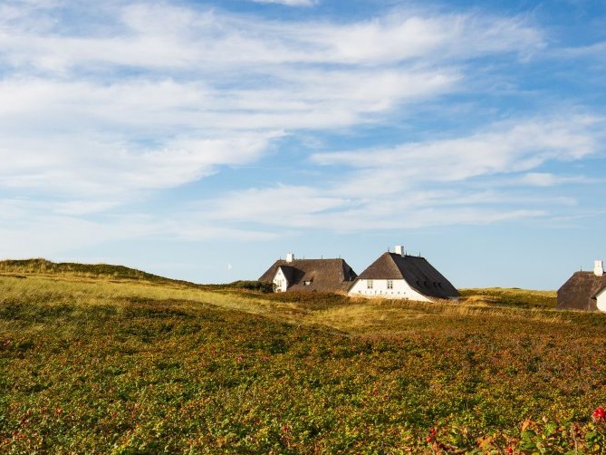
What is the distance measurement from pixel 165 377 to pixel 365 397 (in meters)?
6.05

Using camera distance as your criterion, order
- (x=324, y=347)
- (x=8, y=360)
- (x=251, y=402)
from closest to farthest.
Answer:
(x=251, y=402), (x=8, y=360), (x=324, y=347)

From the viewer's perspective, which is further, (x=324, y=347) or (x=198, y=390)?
(x=324, y=347)

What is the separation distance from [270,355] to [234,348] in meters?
1.68

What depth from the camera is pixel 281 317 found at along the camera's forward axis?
38840mm

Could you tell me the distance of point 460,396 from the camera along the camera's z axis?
1761 cm

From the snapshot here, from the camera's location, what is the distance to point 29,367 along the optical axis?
20035 millimetres

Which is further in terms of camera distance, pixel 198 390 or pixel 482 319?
pixel 482 319

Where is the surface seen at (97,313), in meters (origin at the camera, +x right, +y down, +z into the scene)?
(-10.16, 4.26, 31.17)

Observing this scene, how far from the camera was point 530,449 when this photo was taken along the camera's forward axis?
23.3 feet

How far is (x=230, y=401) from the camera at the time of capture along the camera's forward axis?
15819 mm

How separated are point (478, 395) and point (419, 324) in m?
20.3

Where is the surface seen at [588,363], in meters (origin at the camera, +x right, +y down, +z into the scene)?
(10.00, 4.81, 24.29)

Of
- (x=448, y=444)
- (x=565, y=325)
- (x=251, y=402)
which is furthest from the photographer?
(x=565, y=325)

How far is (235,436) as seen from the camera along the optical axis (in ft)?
40.8

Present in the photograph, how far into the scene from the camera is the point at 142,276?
2578 inches

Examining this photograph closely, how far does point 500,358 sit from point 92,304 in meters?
20.1

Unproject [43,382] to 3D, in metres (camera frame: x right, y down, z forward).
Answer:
(-7.50, 4.49, 18.13)

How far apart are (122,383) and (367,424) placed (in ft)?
24.7

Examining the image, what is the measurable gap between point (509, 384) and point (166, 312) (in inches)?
736

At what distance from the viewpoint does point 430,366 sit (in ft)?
74.1

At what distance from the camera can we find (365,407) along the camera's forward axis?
1565 centimetres
